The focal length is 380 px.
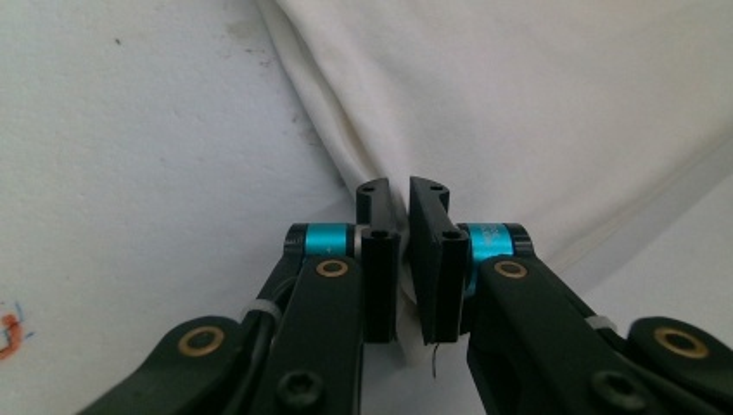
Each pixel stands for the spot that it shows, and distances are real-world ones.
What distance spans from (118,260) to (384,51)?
0.110m

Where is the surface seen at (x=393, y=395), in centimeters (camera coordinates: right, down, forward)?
(0.7, 5.0, 9.9)

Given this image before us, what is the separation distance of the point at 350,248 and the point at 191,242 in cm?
5.1

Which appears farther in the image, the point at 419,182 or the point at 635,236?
the point at 635,236

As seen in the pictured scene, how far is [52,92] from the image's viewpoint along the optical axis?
11.5cm

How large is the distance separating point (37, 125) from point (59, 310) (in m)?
0.057

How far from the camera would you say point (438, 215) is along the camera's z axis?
0.084 meters

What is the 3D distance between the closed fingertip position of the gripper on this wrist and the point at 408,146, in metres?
0.027

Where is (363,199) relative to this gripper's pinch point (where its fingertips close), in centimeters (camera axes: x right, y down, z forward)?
(-1.0, -0.9, -2.3)

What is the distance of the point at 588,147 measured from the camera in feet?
0.432

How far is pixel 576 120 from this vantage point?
138 mm

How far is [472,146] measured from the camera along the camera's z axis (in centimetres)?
12.0

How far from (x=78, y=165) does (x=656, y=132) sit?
0.203 m

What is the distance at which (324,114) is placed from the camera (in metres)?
0.127

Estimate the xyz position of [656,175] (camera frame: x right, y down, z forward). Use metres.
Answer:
(0.109, -0.012, 0.140)

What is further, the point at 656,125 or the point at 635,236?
the point at 656,125

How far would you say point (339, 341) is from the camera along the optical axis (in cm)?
5.5

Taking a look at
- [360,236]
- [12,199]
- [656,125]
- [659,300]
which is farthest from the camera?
[656,125]

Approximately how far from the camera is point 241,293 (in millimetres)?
101

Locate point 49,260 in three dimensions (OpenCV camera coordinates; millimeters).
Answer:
(-83, 14, 97)

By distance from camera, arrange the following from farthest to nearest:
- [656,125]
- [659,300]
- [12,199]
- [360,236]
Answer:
[656,125], [659,300], [12,199], [360,236]

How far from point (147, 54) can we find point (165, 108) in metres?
0.023

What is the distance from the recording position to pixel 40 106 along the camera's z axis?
0.112m

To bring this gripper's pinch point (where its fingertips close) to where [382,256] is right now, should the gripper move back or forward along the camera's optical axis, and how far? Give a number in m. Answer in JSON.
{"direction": "back", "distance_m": 0.036}

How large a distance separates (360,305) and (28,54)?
13.6 cm

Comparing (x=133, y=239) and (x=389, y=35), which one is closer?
(x=133, y=239)

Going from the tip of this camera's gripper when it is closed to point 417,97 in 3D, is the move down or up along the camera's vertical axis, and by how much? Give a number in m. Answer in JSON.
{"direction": "up", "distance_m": 0.047}
